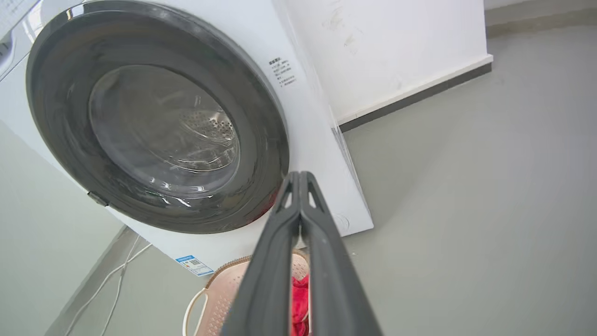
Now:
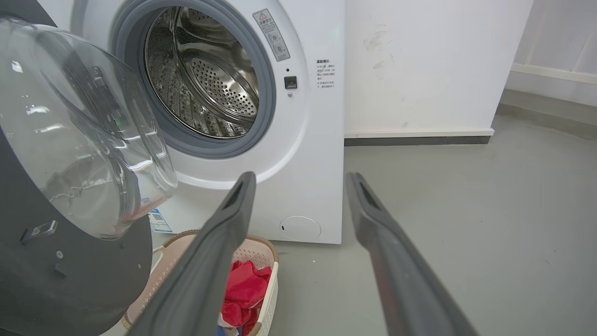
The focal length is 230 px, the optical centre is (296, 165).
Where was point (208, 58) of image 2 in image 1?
[188, 104]
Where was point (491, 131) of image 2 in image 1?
[490, 57]
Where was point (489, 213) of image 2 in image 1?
[518, 140]
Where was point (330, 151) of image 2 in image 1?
[321, 142]
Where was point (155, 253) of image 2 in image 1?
[197, 298]
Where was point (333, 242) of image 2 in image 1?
[366, 228]
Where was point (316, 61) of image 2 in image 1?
[269, 63]
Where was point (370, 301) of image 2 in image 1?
[423, 275]
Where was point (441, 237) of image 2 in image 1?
[476, 184]
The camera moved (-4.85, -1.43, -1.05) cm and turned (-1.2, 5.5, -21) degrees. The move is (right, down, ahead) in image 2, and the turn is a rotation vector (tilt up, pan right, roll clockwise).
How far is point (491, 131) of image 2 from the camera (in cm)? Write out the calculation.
In image 1: (490, 57)
Lens distortion: too large to triangulate
Estimated depth ~ 99.3 cm
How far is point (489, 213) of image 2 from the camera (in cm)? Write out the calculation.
In image 1: (518, 140)
Lens distortion: too large to triangulate
Estimated depth ~ 72.4 cm
